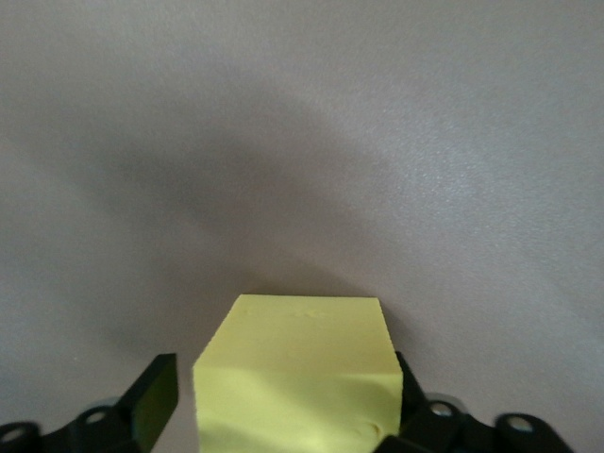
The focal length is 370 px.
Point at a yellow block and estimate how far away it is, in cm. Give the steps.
Pixel: (296, 375)
Edge pixels: (193, 374), (401, 374)
Apparent size = 401 - 193 = 208 px
Real size ≈ 5.9 cm
Distance = focal length · real size / apparent size = 370 · 5.9 / 208 = 10.5 cm
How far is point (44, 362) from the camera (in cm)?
17.8
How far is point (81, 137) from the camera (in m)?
0.156
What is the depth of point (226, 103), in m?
0.149
